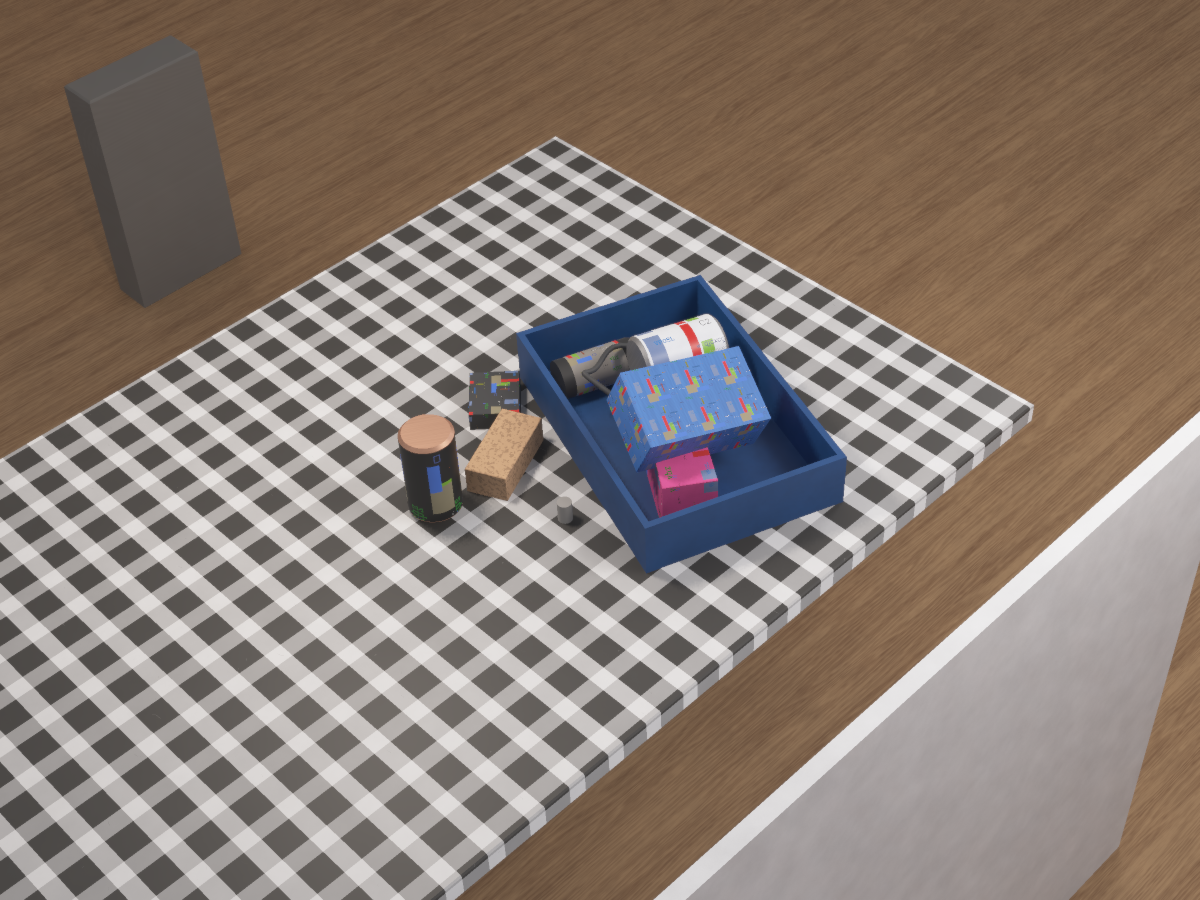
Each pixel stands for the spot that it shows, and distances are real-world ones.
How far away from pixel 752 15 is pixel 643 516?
2.556 meters

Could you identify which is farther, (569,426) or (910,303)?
(910,303)

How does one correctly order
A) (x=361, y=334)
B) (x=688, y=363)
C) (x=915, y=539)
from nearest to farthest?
(x=688, y=363), (x=361, y=334), (x=915, y=539)

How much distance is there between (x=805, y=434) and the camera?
2199mm

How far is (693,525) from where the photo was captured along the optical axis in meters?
2.088

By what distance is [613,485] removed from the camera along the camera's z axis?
6.949ft

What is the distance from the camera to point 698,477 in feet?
6.919

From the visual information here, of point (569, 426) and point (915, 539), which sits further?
point (915, 539)

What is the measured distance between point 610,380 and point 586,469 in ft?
0.517

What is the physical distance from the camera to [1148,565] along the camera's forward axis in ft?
6.863

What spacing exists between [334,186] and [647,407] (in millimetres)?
1982

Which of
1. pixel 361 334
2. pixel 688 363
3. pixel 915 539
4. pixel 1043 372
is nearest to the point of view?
pixel 688 363

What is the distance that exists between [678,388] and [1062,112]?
2.207 meters

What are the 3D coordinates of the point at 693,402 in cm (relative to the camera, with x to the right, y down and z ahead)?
(10.8, -5.5, 211.9)

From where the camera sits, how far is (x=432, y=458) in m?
2.101

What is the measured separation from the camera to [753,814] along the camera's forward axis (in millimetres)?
1658

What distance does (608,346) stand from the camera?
7.592ft

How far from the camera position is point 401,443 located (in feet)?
6.908

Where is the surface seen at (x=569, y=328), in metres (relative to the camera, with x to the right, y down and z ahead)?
(-0.039, -0.155, 2.331)

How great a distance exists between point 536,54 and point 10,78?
1230 millimetres

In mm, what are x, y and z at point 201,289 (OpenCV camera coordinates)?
(-801, -323, 3673)

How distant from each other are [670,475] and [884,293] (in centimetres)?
158.5

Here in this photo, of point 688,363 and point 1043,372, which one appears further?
point 1043,372
